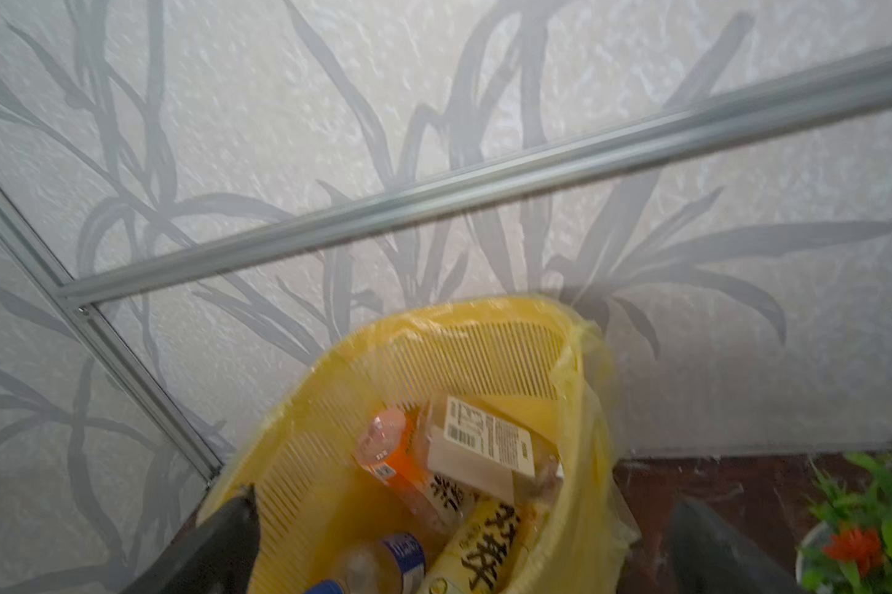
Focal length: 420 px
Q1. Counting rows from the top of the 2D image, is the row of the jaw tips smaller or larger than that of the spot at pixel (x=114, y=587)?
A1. Smaller

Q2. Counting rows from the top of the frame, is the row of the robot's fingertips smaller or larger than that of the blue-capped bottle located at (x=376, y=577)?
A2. Smaller

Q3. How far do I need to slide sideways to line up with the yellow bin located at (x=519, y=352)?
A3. Right 5.9 cm

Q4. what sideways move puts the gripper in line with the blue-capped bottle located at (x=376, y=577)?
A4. Left 6.3 cm

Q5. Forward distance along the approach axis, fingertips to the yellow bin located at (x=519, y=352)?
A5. 24.3 cm

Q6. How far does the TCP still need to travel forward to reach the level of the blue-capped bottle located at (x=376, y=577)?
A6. 13.9 cm

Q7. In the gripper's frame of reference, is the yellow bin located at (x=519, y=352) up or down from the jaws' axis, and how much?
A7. Down 13.4 cm

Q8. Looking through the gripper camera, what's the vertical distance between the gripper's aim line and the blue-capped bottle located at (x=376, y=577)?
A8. Down 26.7 cm

